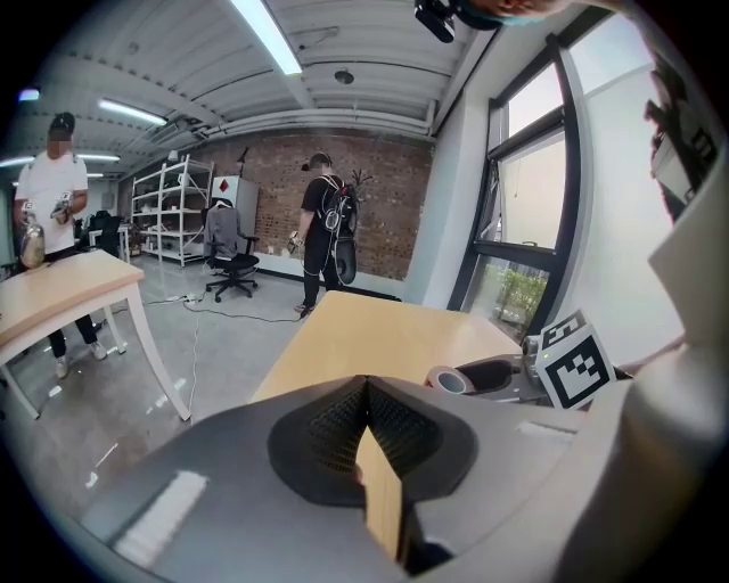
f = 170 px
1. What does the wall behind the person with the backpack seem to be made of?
Brick
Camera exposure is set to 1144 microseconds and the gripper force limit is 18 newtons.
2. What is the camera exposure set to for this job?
1144 microseconds
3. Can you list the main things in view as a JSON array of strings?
["tables", "people", "office chair", "shelving rack", "cabinet", "backpack", "window", "ceiling lights", "grippers", "marker cube", "roll of tape"]
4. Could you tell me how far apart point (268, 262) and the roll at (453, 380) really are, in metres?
About 3.20 meters.
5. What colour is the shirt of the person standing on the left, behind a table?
White
